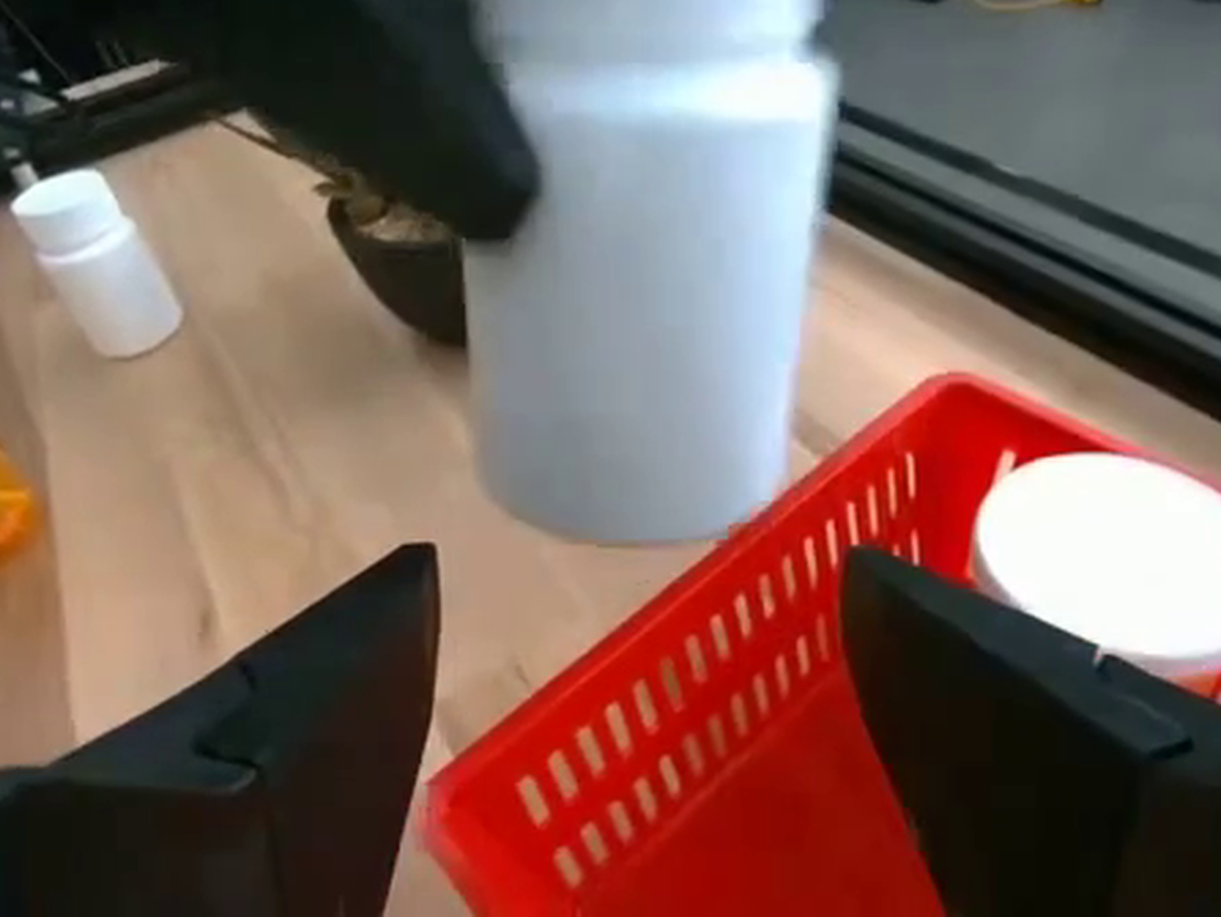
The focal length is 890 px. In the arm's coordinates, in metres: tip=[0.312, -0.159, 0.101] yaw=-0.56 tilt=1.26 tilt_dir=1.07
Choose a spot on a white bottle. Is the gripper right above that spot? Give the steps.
White bottle: at (647, 26)
Spot straight below the gripper: (657, 573)
Error right in the image ≈ 0.007 m
Error up in the image ≈ 0.007 m
Image right, in the arm's axes = (cos(yaw), sin(yaw)) = (cos(-0.56), sin(-0.56)) = (0.847, -0.531)
Image up, in the arm's axes = (-sin(yaw), cos(yaw)) = (0.531, 0.847)
Move = error right × image right + error up × image up = 0.007 × (0.847, -0.531) + 0.007 × (0.531, 0.847) = (0.010, 0.002) m
New position = tip + move = (0.312, -0.159) + (0.010, 0.002) = (0.322, -0.157) m
Distance to move = √(0.010² + 0.002²) = 0.010 m
Lined up (within 0.02 m)? 0.010 < 0.02, so yes
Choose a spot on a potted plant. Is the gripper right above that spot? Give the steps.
Potted plant: at (398, 244)
Spot straight below the gripper: (657, 573)
Error right in the image ≈ -0.079 m
Error up in the image ≈ 0.195 m
Image right, in the arm's axes = (cos(yaw), sin(yaw)) = (cos(-0.56), sin(-0.56)) = (0.847, -0.531)
Image up, in the arm's axes = (-sin(yaw), cos(yaw)) = (0.531, 0.847)
Move = error right × image right + error up × image up = -0.079 × (0.847, -0.531) + 0.195 × (0.531, 0.847) = (0.037, 0.207) m
New position = tip + move = (0.312, -0.159) + (0.037, 0.207) = (0.349, 0.048) m
Distance to move = √(0.037² + 0.207²) = 0.210 m
Lined up (within 0.02 m)? 0.210 ≥ 0.02, so no
